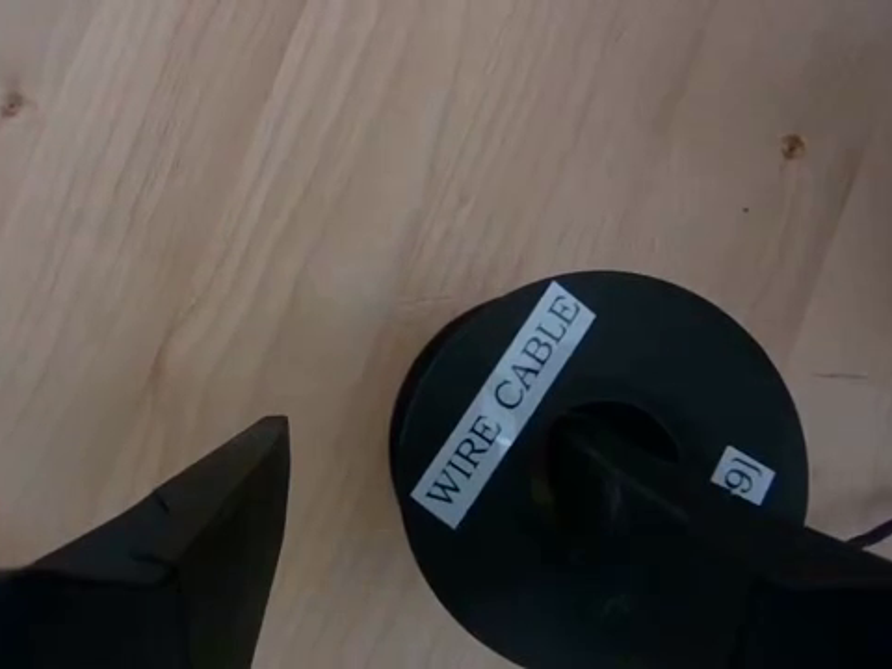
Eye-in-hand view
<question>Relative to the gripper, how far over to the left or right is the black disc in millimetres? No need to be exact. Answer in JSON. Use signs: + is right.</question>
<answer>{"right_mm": 23}</answer>
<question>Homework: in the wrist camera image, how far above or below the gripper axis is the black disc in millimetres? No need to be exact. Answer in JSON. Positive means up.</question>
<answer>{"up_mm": -15}</answer>
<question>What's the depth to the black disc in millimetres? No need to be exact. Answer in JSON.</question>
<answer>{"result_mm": 95}</answer>
